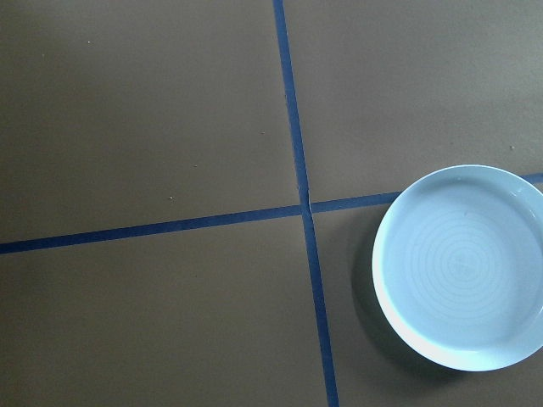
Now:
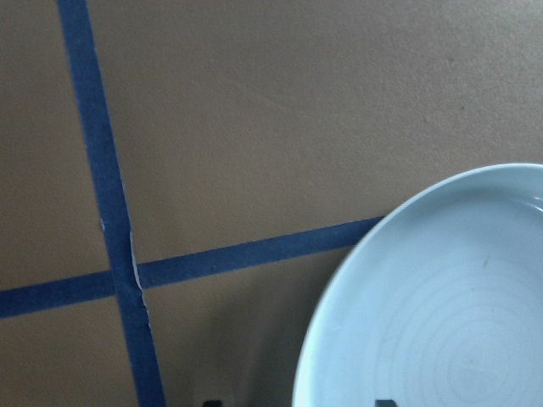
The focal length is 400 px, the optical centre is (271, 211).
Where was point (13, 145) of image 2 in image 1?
[267, 159]
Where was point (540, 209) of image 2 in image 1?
[494, 190]
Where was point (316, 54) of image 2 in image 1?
[383, 123]
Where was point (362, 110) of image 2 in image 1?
[404, 146]
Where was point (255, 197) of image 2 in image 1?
[357, 181]
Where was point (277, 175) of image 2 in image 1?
[366, 172]
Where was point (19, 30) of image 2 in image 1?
[272, 118]
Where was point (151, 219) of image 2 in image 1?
[314, 188]
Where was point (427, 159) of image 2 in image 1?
[436, 167]
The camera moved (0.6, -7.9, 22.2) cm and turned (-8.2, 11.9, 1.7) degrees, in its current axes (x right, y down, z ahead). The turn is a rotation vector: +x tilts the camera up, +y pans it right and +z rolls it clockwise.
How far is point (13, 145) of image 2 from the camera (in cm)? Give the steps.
Same point in image 1: (267, 159)
Lens distortion: small
Without the rotation = (267, 159) rotated by (8.2, -11.9, -1.7) degrees = (178, 98)
Disparity in x = 178 − 13 = 165 px
Pixels from centre = 178 − 271 = -93 px
Depth = (focal length × move right − pixels from centre × move ahead) ÷ disparity = (400 × 0.6 − (-93) × 22.2) ÷ 165 = (240 − (-2064.6)) ÷ 165 = 2304.6 ÷ 165 = 14.0 cm
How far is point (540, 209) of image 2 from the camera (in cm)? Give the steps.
Same point in image 1: (494, 190)
Lens distortion: small
Without the rotation = (494, 190) rotated by (8.2, -11.9, -1.7) degrees = (396, 131)
Disparity in x = 396 − 540 = -144 px
Pixels from centre = 396 − 271 = 125 px
Depth = (focal length × move right − pixels from centre × move ahead) ÷ disparity = (400 × 0.6 − 125 × 22.2) ÷ (-144) = (240 − 2775) ÷ (-144) = -2535 ÷ (-144) = 17.6 cm
